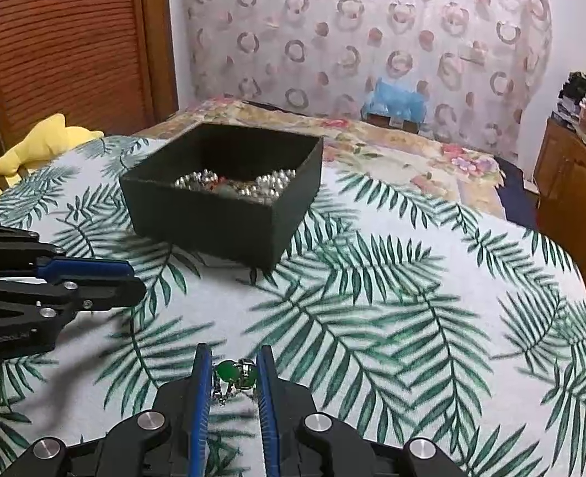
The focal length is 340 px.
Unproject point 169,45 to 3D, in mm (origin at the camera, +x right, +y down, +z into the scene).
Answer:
(-781, -1361, 1972)

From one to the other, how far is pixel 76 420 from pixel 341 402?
147 millimetres

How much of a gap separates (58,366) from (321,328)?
0.168m

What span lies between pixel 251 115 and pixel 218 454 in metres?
1.437

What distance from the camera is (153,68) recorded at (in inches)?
49.79

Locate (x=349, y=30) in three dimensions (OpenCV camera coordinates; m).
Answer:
(0.386, -1.238, 1.743)

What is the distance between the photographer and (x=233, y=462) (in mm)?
134

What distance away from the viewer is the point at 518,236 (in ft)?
0.977

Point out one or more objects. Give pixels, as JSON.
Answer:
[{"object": "green-stoned chain", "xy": [233, 376]}]

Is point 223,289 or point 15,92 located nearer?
point 223,289

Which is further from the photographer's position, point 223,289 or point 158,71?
point 158,71

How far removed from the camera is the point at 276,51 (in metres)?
1.933

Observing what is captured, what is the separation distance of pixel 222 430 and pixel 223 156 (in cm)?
26.0

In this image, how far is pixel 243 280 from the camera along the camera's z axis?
0.232m

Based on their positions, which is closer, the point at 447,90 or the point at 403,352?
the point at 403,352

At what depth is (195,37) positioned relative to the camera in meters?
1.996

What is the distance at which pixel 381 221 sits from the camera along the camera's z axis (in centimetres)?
29.7

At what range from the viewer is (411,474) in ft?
0.193
